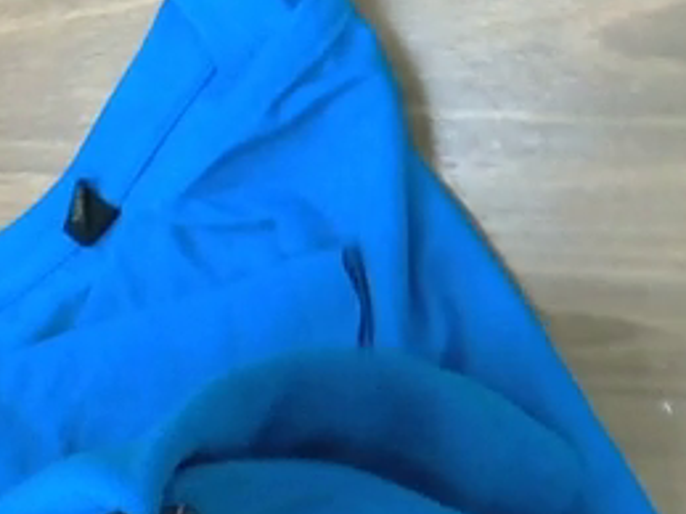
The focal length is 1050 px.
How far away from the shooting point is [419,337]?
0.934 ft

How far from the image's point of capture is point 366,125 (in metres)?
0.280

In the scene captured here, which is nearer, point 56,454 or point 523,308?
point 523,308

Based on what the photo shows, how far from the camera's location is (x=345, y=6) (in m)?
0.279

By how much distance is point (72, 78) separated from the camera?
32.7 cm

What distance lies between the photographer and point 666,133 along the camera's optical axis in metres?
0.273

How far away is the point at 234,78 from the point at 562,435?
128 mm

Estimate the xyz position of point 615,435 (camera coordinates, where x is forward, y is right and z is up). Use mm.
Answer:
(284, 71, -48)

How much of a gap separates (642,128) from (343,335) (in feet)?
0.297

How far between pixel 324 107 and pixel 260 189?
3.0 centimetres

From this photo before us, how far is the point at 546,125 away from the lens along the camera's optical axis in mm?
282

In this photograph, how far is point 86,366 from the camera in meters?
0.324

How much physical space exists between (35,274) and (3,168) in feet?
0.118

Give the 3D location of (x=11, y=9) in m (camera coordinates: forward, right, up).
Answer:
(0.331, -0.105, 0.078)

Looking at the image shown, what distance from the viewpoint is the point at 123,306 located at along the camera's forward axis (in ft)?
1.044

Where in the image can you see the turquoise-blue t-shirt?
(266, 364)

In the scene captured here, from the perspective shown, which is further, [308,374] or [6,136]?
[6,136]
